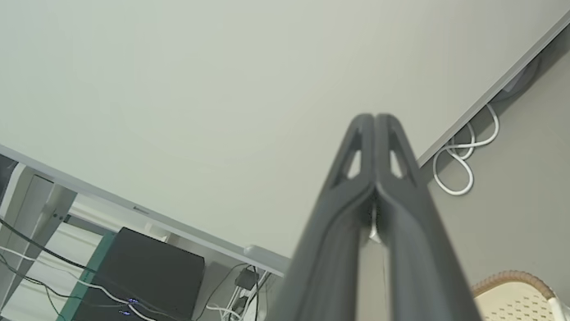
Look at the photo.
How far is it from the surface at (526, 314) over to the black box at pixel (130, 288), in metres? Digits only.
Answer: 1.841
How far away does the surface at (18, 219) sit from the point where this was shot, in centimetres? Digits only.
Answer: 117.0
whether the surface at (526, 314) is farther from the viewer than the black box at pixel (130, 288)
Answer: no
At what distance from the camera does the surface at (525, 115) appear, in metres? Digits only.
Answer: 0.699
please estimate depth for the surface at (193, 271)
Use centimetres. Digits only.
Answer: 228.8
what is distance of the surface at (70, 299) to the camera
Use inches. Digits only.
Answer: 72.9
